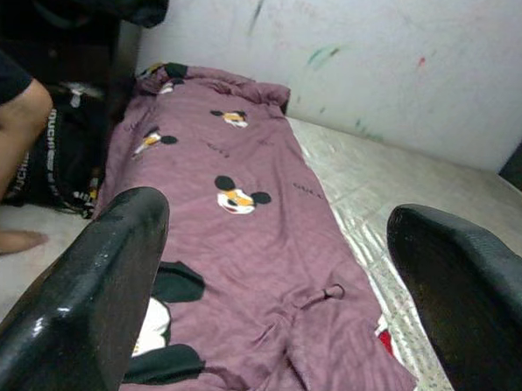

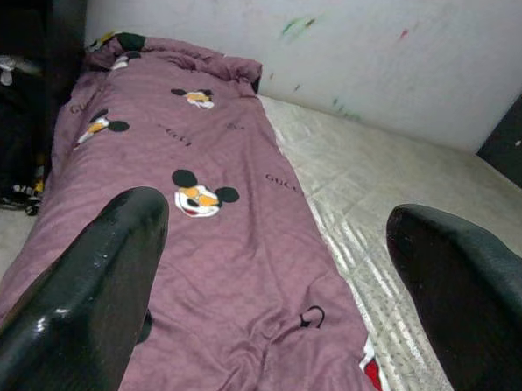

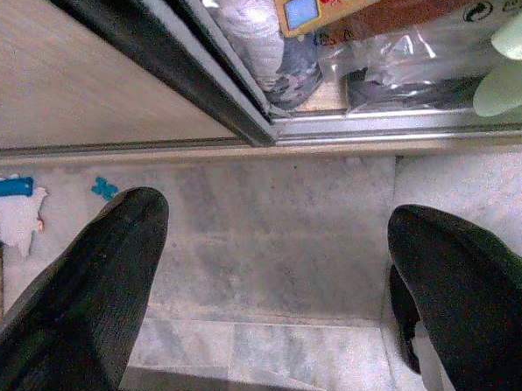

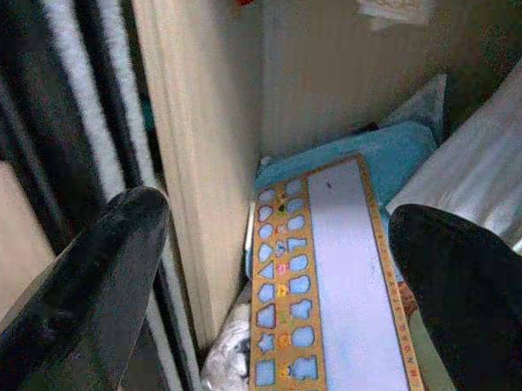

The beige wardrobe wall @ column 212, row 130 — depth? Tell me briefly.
Looks like 35.9 centimeters.

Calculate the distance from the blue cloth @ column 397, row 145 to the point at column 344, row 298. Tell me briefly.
Straight line: 24.2 centimeters.

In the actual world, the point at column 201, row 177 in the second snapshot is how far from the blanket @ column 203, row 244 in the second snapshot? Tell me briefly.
~20.3 centimeters

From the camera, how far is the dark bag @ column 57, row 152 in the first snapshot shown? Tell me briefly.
About 110.8 centimeters from the camera.

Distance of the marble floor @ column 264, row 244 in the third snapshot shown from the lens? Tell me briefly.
Somewhere near 69.5 centimeters.

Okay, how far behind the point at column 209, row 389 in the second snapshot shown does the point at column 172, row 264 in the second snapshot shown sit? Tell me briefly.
Roughly 13.0 centimeters.

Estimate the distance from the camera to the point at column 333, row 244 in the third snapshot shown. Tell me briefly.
About 65.8 centimeters.

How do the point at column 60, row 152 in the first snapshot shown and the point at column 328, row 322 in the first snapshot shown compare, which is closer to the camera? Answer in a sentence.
The point at column 328, row 322 in the first snapshot shown is nearer the lens.

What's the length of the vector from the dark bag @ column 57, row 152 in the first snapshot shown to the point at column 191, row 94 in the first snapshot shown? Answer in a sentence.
That's roughly 47.8 centimeters.

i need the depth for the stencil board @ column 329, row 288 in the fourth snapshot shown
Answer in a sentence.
I'd estimate 47.0 centimeters.

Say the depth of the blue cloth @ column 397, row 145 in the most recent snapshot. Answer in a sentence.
I'd estimate 53.5 centimeters.

